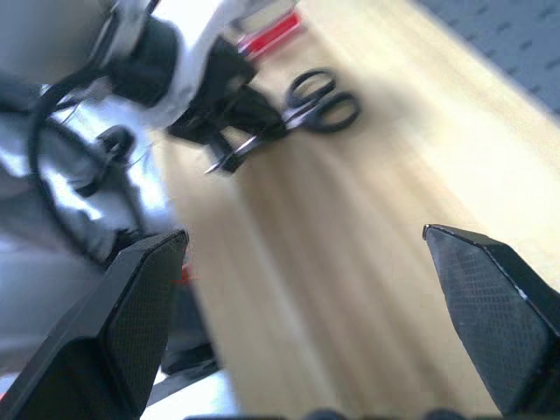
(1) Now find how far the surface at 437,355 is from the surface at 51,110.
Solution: about 233mm
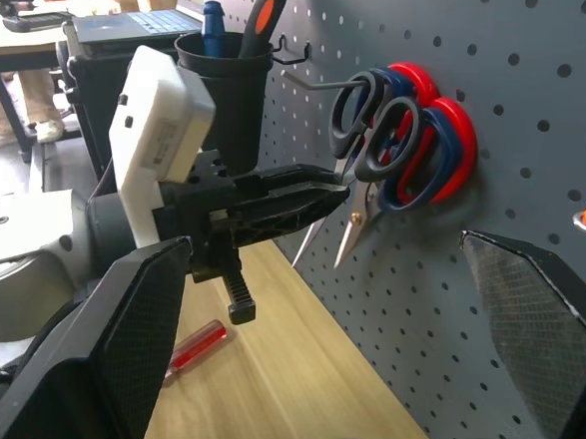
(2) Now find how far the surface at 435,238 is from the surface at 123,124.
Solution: about 198mm
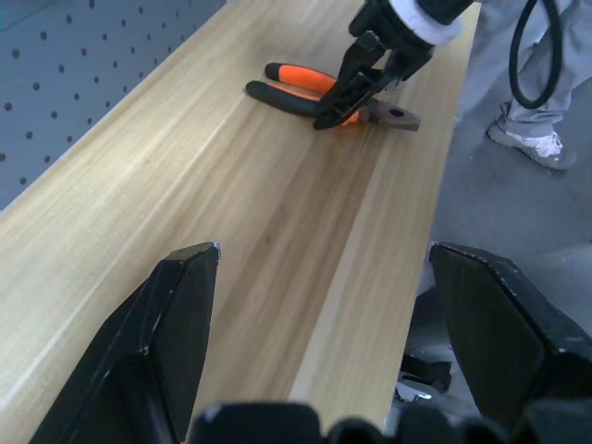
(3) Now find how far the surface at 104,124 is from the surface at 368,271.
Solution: about 240mm
